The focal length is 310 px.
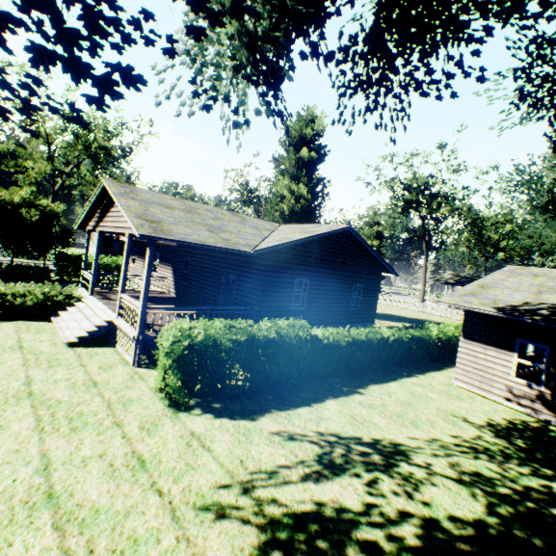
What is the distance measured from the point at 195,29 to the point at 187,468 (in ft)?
23.5

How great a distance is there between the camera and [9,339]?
11713 millimetres

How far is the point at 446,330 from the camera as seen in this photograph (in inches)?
696

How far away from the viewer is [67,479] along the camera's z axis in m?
5.62

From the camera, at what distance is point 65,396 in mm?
8314

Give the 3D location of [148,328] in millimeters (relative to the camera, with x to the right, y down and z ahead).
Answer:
(-4946, 1898, 12062)

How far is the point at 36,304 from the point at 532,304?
2130cm

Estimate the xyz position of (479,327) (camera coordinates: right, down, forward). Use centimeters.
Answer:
(852, 206, 1288)

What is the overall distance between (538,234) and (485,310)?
147 feet

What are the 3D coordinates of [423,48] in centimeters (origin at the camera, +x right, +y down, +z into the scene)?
(337, -533, 686)

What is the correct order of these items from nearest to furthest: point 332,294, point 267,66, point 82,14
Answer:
point 82,14 → point 267,66 → point 332,294

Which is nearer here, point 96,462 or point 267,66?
point 96,462

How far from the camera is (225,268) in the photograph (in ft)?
53.1

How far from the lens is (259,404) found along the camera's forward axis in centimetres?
934

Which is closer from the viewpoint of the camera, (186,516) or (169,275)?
(186,516)

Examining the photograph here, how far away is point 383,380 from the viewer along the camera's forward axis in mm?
12942

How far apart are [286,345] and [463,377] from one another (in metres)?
8.54

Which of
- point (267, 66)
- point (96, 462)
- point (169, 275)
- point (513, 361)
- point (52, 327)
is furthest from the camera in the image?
point (169, 275)

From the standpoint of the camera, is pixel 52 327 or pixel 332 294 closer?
pixel 52 327

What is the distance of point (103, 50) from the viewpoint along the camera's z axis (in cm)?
419

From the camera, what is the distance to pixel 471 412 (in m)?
10.8

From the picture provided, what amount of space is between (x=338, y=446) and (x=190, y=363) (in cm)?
429

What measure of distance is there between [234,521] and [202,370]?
393 cm
